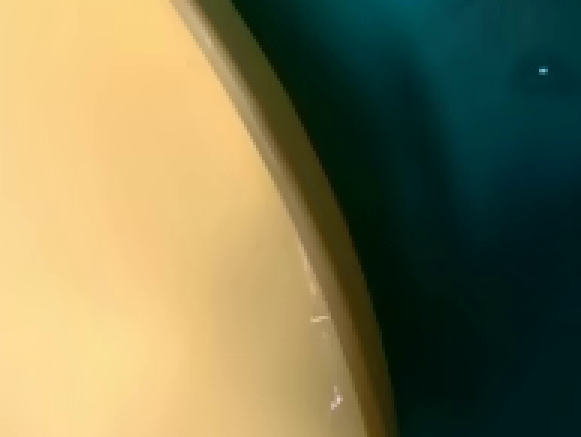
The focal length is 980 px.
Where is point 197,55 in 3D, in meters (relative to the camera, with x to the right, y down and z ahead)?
(-0.009, -0.017, 0.100)

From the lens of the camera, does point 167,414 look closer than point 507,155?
No

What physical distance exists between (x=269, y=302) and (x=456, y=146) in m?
0.027

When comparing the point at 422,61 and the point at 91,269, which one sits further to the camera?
the point at 91,269

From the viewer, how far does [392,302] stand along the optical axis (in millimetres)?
103

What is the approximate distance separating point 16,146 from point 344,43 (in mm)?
43

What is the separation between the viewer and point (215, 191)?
10.4cm

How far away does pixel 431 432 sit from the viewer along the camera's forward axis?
10.7 cm

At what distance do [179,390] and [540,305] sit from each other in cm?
4.3

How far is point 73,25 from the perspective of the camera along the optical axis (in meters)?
0.106

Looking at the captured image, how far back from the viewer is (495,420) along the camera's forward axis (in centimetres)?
10.3

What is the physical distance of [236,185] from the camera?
103mm

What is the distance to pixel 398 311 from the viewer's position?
103 mm

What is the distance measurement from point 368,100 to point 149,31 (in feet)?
0.079

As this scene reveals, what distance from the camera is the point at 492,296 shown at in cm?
9.8

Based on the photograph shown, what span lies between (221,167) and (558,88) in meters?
0.036

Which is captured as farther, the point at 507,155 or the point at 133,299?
the point at 133,299

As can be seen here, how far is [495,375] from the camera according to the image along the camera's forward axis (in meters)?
0.101

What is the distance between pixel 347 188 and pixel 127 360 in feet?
0.117

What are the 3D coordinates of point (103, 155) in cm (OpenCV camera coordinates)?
(-2.0, -0.7, 10.9)

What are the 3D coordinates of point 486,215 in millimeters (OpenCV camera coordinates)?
(19, 0, 95)
